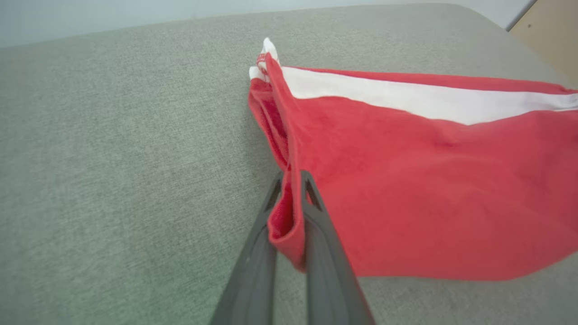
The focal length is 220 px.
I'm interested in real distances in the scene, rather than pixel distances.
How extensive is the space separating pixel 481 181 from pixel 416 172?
0.177ft

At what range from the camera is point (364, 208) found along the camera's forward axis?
0.13 metres

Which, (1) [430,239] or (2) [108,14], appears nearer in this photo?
(1) [430,239]

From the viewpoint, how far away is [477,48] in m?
0.33

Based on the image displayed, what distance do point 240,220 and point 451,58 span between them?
0.35m

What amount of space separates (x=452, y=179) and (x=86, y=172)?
23.6 centimetres

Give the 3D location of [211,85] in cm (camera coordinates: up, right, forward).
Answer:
(7.3, -6.6, 18.1)

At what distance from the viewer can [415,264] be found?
0.418ft

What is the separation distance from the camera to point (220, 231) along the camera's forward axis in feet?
0.41

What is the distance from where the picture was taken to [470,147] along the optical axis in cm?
17.3

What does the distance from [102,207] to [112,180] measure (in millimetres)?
17

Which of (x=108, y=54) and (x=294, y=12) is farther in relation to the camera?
(x=294, y=12)

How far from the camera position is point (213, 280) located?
0.11m

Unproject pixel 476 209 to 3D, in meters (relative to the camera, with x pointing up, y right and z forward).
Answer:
(-0.024, 0.122, 0.142)

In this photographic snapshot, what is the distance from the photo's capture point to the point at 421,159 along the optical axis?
0.521 ft

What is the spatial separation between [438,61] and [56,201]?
1.301 feet

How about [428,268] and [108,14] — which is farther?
[108,14]

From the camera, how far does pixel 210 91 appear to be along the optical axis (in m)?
0.18

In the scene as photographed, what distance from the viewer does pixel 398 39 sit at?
0.29 metres

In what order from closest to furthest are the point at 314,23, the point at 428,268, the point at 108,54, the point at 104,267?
the point at 104,267 < the point at 428,268 < the point at 108,54 < the point at 314,23

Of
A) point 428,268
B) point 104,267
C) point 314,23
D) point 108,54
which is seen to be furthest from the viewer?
point 314,23

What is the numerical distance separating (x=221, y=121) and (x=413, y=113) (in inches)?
6.25

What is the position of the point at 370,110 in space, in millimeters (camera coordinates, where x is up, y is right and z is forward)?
(50, 63, 174)
